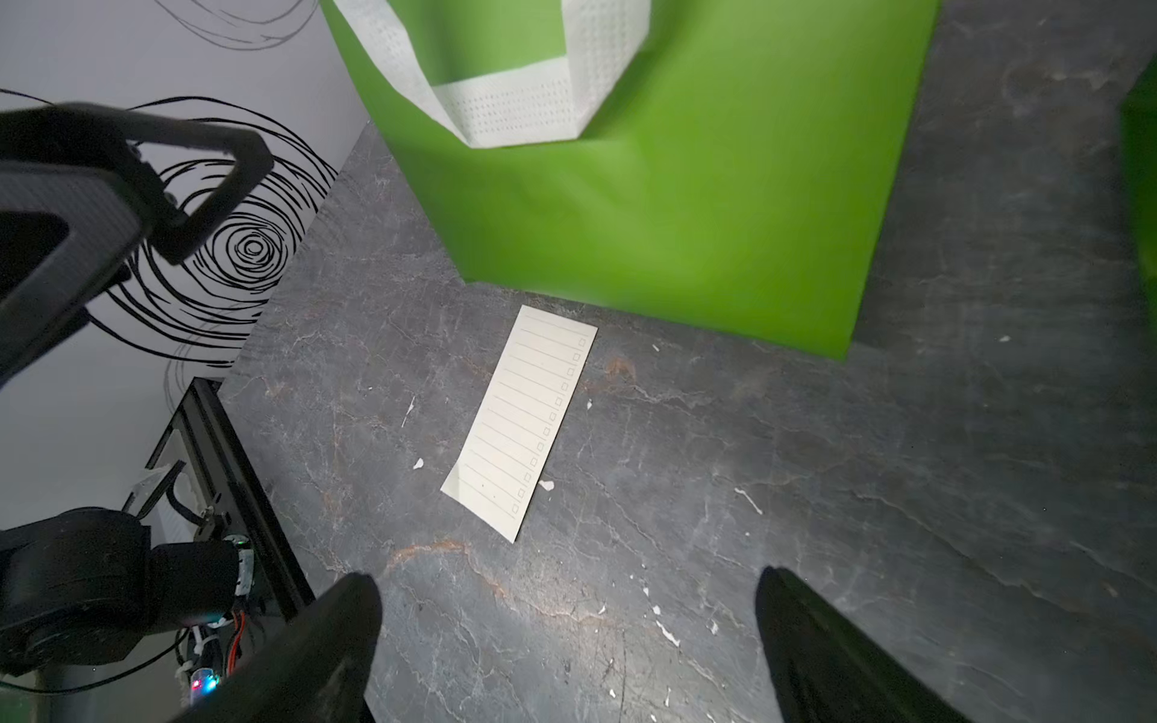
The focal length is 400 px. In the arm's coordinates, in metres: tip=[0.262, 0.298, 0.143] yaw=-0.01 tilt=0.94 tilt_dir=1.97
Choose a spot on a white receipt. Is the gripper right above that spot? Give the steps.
White receipt: at (492, 480)
Where the gripper would land: (696, 559)
Offset right in the picture ≈ -0.131 m
Offset up in the picture ≈ 0.042 m
Picture right, in the arm's axes = (cos(yaw), sin(yaw)) = (cos(-0.01), sin(-0.01)) = (1.000, -0.010)
Picture up, in the arm's axes = (-sin(yaw), cos(yaw)) = (0.010, 1.000)
Move = offset right × picture right + offset up × picture up = -0.131 × (1.000, -0.010) + 0.042 × (0.010, 1.000) = (-0.131, 0.043) m
Target = tip + move = (0.262, 0.298) + (-0.131, 0.043) = (0.131, 0.341) m
Length of the move = √((-0.131)² + 0.043²) = 0.138 m
Lined up (within 0.02 m)? 0.138 ≥ 0.02, so no
